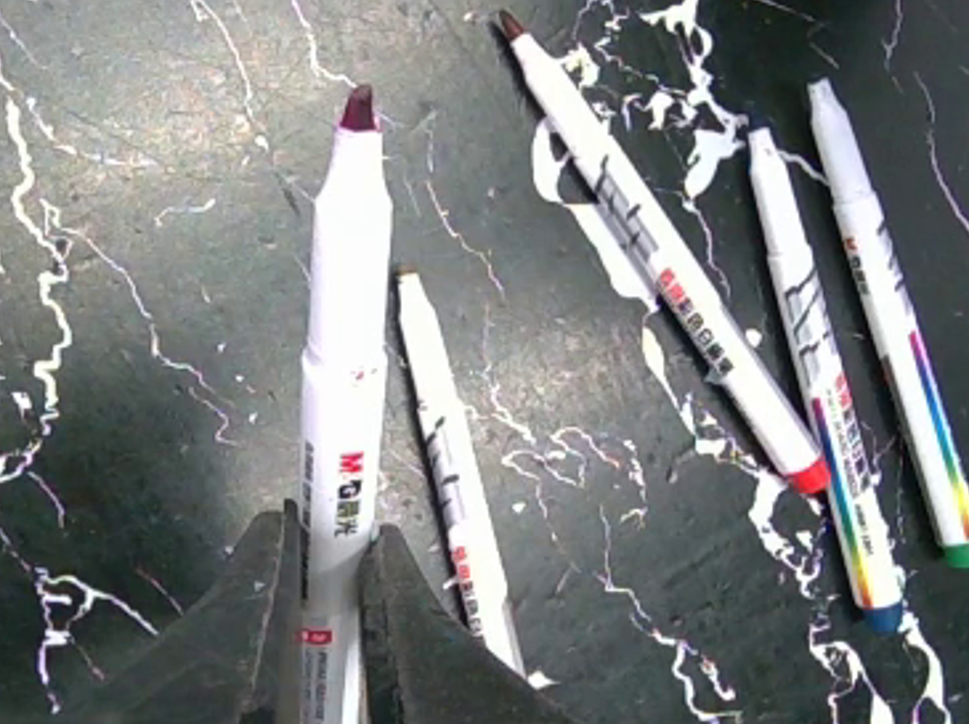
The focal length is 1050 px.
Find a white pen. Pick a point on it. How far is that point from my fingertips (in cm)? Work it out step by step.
Where the fingertips would meet: at (332, 547), depth ≈ 14.9 cm
White pen: at (861, 534), depth ≈ 25.4 cm
Forward = object depth - fingertip depth = 25.4 - 14.9 = 10.5 cm
Right of the fingertips ≈ 12.8 cm
Down from the fingertips ≈ 1.0 cm
Total distance = √(forward² + right² + down²) = √(10.5² + 12.8² + 1.0²) = 16.6 cm
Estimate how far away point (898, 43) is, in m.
0.253
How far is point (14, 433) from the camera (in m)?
0.216
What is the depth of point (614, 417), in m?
0.246
